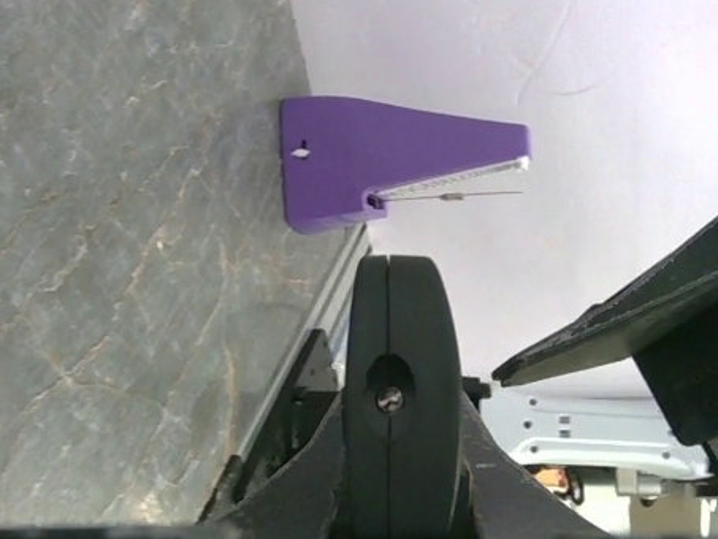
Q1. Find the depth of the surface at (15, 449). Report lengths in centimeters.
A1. 28.7 cm.

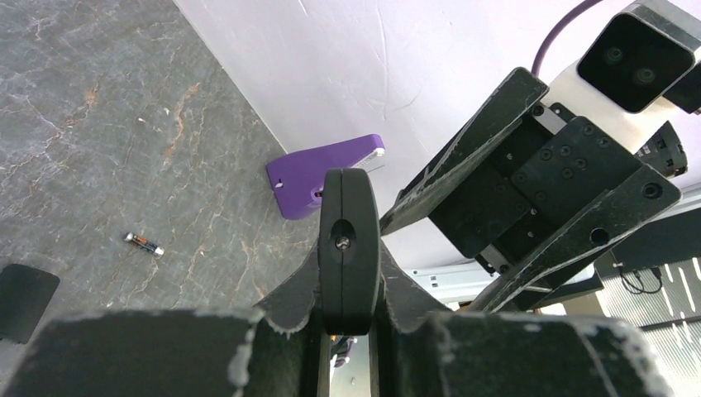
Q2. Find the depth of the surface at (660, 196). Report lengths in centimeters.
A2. 16.4 cm.

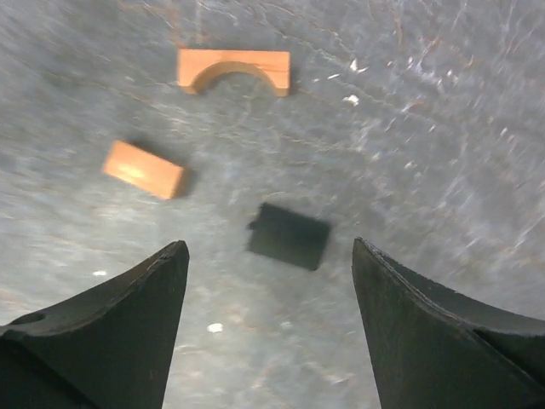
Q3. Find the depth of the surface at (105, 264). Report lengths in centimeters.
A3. 28.1 cm.

